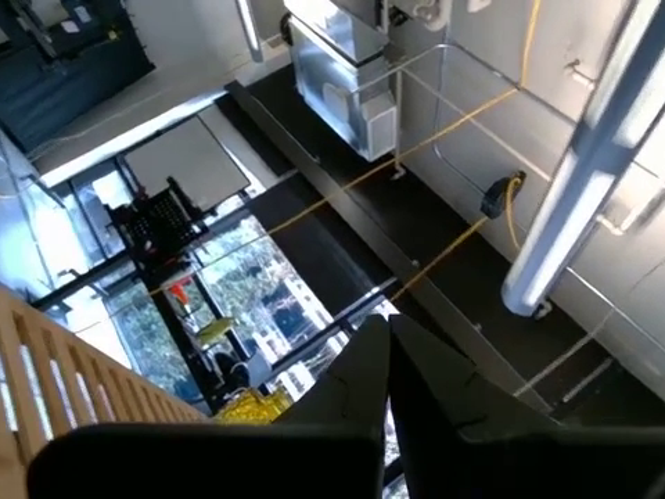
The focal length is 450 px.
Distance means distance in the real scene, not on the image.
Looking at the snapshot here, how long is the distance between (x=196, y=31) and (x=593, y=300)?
3.844 m

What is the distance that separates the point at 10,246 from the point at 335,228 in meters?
2.346

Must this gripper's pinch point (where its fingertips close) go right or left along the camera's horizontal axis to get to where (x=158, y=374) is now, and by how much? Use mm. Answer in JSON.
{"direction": "left", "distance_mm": 1274}

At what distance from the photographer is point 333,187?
403.3 centimetres

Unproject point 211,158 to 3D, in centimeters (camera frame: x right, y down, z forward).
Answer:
(-109.6, -81.9, 408.7)

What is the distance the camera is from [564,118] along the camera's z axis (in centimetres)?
255.8

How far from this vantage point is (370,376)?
0.235 ft

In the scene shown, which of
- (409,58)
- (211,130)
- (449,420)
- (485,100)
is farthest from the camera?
(211,130)

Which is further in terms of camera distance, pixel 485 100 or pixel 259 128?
pixel 259 128

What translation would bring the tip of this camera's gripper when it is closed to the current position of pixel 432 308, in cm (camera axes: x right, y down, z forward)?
(76.8, 43.9, 335.9)

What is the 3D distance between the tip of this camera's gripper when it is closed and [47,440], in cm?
21.8

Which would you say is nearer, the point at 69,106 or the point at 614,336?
the point at 614,336

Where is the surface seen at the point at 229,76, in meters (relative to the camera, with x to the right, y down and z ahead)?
(-0.999, -1.669, 4.370)

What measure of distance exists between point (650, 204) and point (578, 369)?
1.372 meters

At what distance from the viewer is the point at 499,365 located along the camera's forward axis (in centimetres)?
325.1

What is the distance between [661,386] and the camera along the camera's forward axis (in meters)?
2.935

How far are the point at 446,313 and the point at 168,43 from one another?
127.05 inches

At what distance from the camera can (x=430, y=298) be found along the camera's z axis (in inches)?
137.96

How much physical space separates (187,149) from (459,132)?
94.50 inches

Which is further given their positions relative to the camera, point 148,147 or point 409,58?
point 148,147

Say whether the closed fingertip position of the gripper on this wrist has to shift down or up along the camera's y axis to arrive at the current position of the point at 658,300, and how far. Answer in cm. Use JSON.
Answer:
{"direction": "down", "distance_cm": 28.6}

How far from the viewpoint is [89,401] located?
0.302 metres

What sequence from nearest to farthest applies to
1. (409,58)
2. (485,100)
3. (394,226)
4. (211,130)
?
(485,100) < (409,58) < (394,226) < (211,130)

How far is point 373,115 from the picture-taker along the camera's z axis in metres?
3.618

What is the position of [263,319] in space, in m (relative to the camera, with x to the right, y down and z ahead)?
(-0.548, 0.562, 3.603)

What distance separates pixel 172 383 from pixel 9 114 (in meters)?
2.476

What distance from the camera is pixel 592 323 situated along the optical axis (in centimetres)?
319.9
